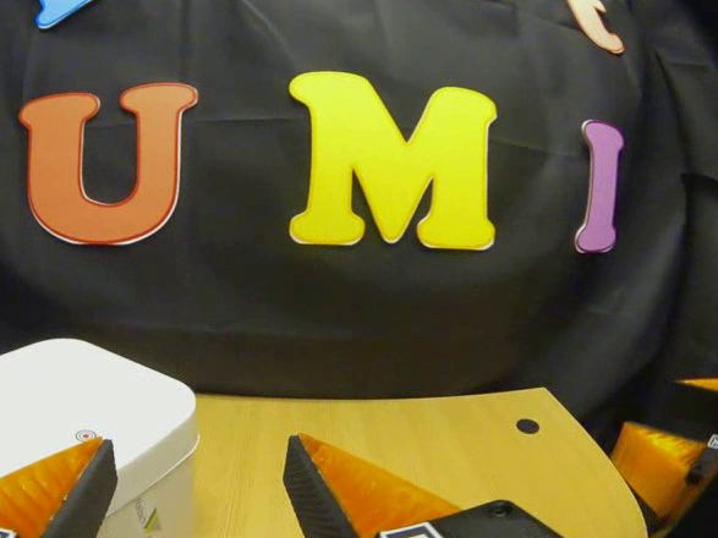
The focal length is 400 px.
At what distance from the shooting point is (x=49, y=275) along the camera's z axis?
1.589ft

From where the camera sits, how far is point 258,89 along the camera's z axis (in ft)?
1.76

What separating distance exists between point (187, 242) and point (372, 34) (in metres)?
0.51

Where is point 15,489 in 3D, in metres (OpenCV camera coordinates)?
(-0.094, 0.078, 0.064)

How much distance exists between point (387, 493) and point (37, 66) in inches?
31.08

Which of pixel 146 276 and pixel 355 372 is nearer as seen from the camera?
pixel 146 276

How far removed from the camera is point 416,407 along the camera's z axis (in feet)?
2.35

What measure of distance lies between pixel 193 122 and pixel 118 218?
0.21 metres

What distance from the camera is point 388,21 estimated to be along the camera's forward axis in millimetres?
566

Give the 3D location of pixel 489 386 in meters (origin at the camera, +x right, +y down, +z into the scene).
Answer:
(0.292, 0.262, 0.759)

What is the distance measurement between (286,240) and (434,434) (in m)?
0.47

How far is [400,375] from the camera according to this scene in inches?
27.18

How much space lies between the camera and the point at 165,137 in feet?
1.68

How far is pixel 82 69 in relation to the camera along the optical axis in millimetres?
451

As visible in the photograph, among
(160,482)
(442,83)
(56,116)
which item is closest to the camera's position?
(160,482)

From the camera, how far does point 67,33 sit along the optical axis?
0.43 m

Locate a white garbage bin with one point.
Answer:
(65,435)
